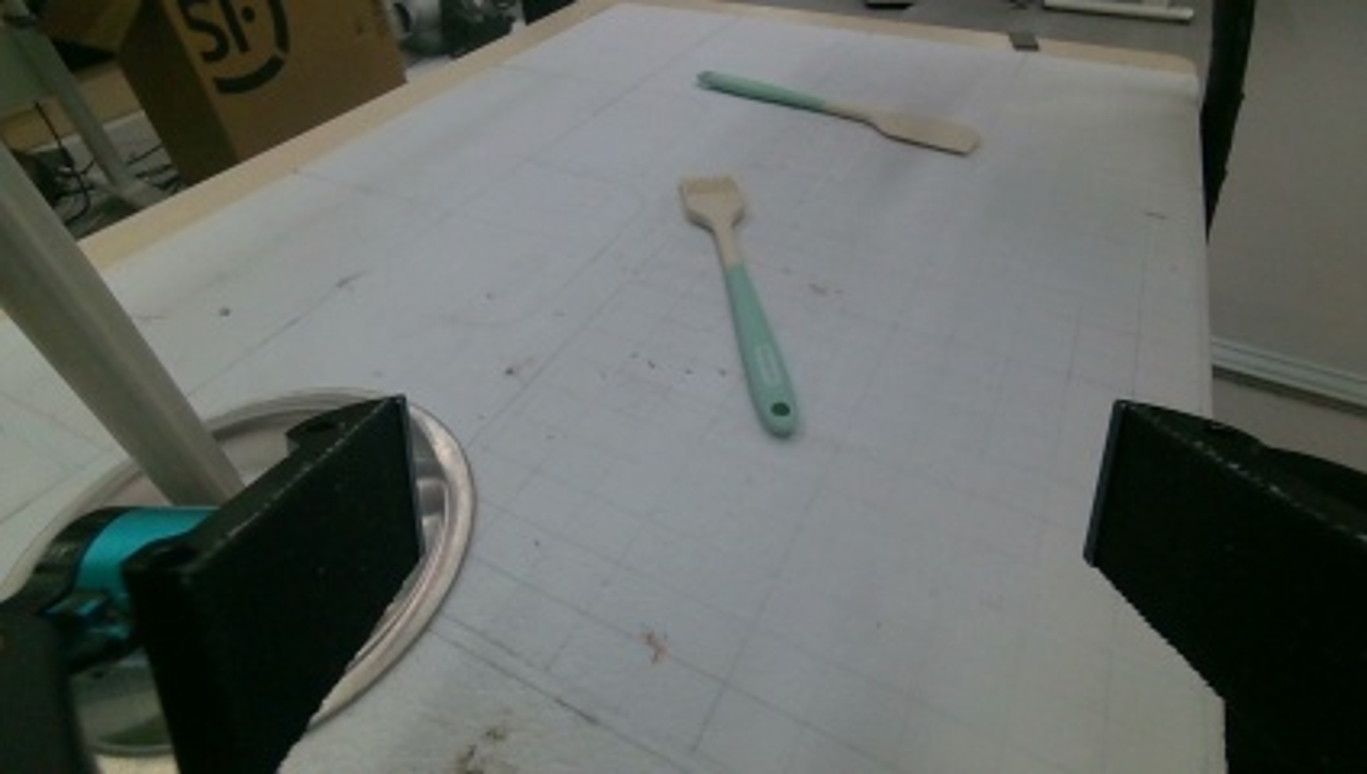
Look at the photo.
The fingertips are 4.4in off the table.
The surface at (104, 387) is 3.1in above the table.
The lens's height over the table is 7.7in.
